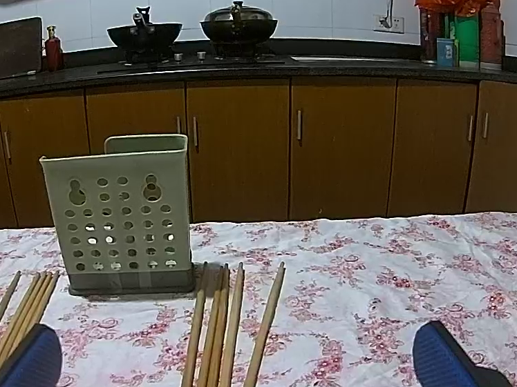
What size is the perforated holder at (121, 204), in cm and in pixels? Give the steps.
Physical span: about 15.7 cm
Edge pixels: (113, 137), (119, 293)
Span in the image = sqrt((119 - 113)^2 + (293 - 137)^2) = 156 px
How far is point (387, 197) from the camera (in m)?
1.68
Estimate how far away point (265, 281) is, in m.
0.43
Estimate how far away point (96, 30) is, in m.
1.90
